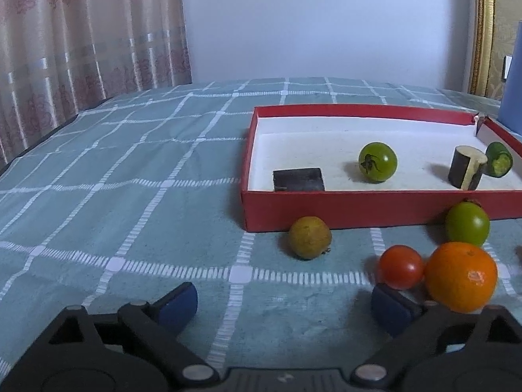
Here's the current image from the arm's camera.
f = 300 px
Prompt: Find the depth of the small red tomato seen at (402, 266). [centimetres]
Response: Approximately 15.0 cm.

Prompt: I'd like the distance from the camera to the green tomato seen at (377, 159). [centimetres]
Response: Approximately 23.2 cm.

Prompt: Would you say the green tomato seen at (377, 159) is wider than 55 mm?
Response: No.

